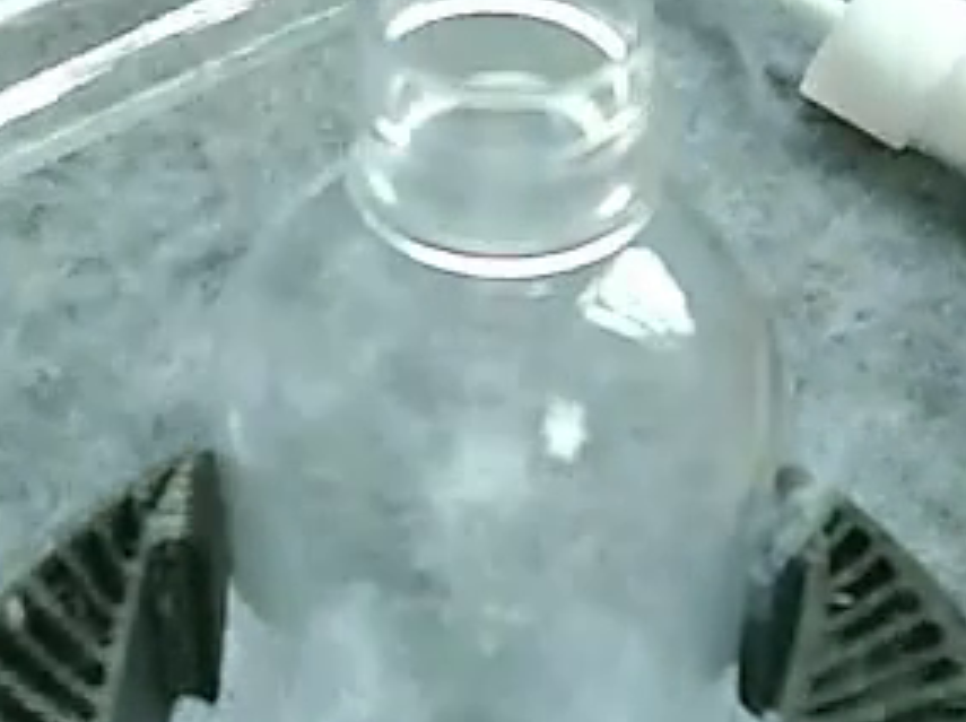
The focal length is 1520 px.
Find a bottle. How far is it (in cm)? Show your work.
Pixel: (496, 361)
Edges: (228, 481), (771, 481)
Size in pixels = 771 - 228 = 543 px
True size ≈ 4.2 cm
Depth = focal length × true size / size in pixels = 1520 × 4.2 / 543 = 11.8 cm
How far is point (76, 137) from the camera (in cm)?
22.3
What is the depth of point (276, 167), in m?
0.22
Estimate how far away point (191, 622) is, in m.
0.12
